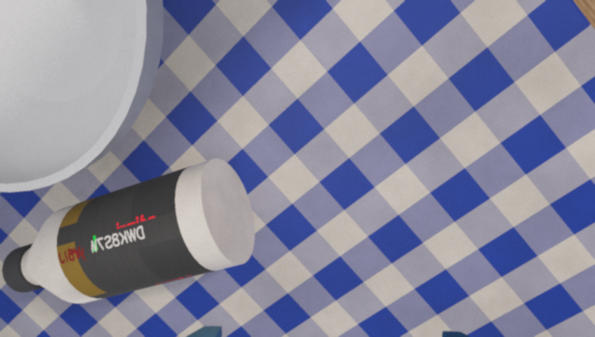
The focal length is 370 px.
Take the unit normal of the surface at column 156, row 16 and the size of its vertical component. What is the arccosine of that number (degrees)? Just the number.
83
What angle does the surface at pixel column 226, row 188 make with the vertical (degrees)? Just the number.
0
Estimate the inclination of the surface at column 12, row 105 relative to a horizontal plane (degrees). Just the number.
26
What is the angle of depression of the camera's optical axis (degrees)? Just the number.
72
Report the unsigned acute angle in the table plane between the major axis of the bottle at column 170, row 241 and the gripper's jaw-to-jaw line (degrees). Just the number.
20
